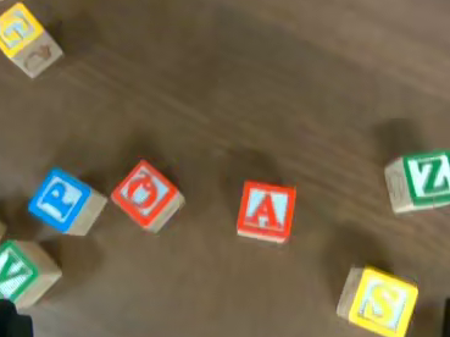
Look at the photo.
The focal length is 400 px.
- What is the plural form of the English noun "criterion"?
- Criteria
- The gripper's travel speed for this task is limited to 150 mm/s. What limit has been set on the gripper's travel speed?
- 150 mm/s
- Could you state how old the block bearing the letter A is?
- The photo cannot show its age.
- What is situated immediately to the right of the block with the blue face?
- A block with a red face is immediately to the right of the blue-faced block.
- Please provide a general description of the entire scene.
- Several wooden letter blocks are scattered across a brown surface with a wood-like grain. Their visible painted faces are blue, red, green and yellow, with pale lettering areas. Small dark parts, probably of the gripper, appear at the lower edges of the view.
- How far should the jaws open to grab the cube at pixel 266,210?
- 3.1 cm
